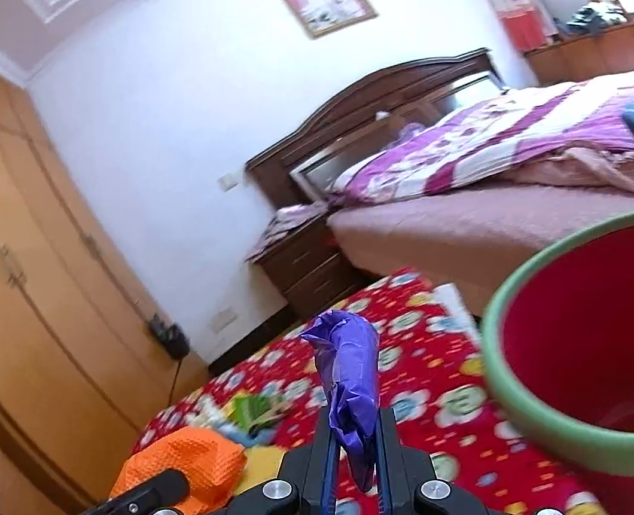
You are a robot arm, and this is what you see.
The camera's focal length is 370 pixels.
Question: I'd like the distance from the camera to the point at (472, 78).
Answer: roughly 2.44 m

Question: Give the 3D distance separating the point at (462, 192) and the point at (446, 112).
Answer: roughly 1.59 m

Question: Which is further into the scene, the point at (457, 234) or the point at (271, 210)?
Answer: the point at (271, 210)

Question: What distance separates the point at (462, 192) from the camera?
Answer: roughly 1.08 m

